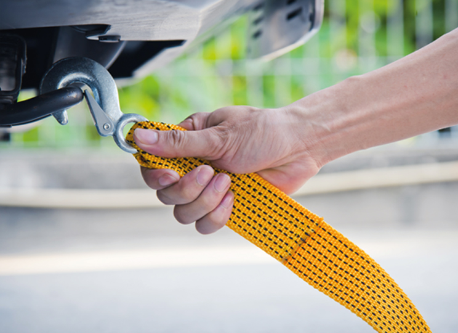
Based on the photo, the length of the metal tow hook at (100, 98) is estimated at 9.0 cm.
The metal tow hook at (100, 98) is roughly 5.0 cm across.
